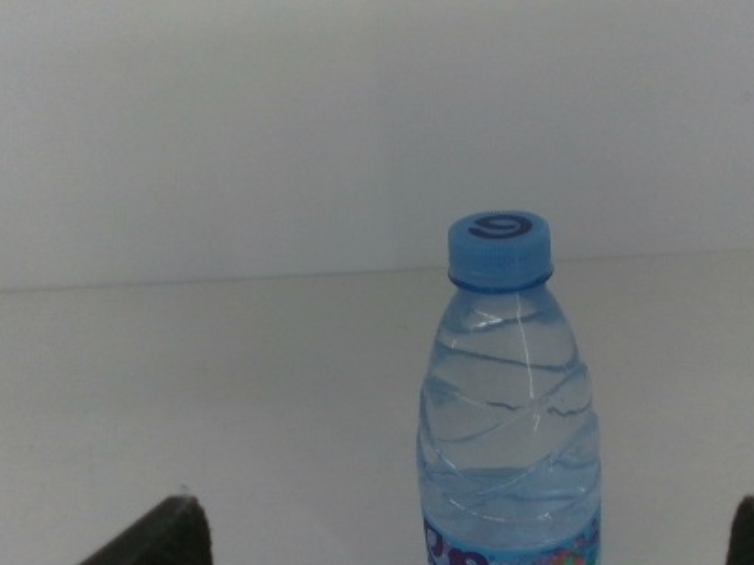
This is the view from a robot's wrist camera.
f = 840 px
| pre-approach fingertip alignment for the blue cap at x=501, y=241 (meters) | 0.015 right / 0.011 up |
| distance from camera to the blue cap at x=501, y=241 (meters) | 0.245 |
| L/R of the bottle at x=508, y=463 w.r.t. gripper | right |
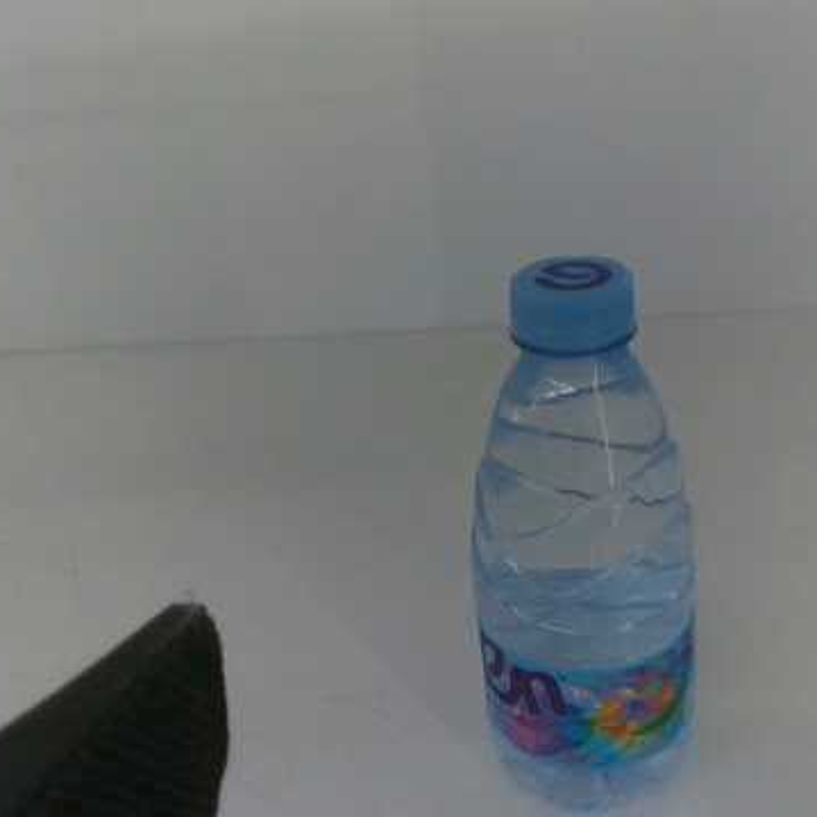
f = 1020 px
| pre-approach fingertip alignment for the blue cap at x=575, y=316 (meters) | 0.015 right / 0.006 up |
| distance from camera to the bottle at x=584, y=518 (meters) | 0.265 |
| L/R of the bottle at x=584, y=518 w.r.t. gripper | right |
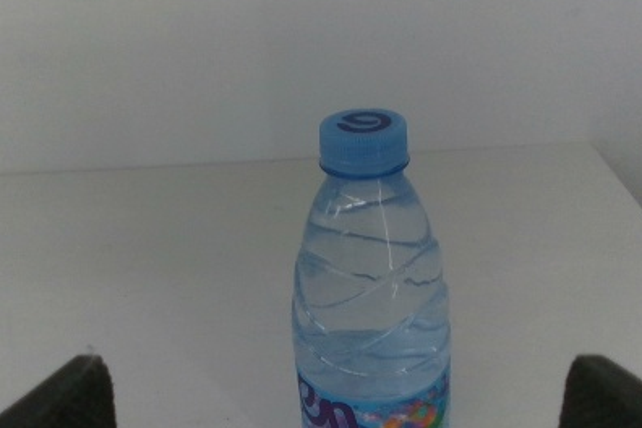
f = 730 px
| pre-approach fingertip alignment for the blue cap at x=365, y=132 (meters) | 0.015 right / 0.011 up |
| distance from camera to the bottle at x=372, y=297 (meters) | 0.267 |
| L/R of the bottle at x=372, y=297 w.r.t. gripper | right |
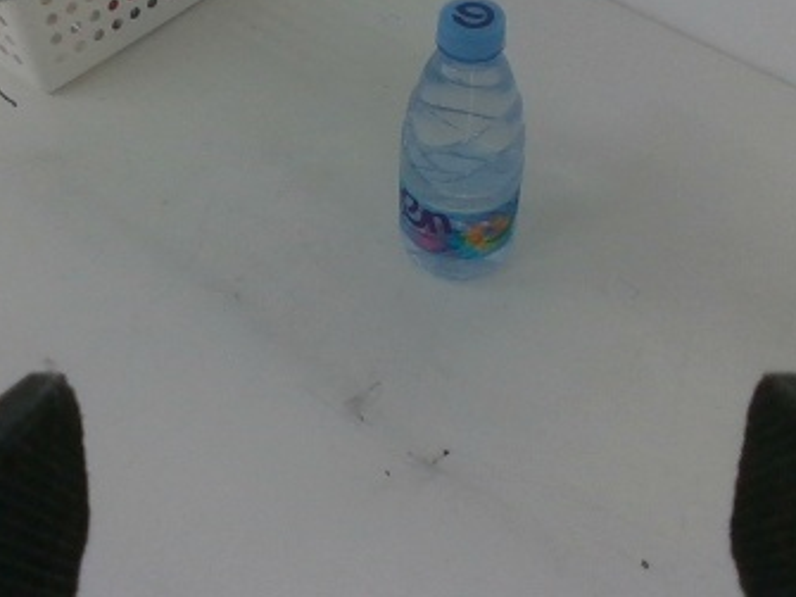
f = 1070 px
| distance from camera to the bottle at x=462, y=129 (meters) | 0.518 |
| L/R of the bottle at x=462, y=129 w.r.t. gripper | right |
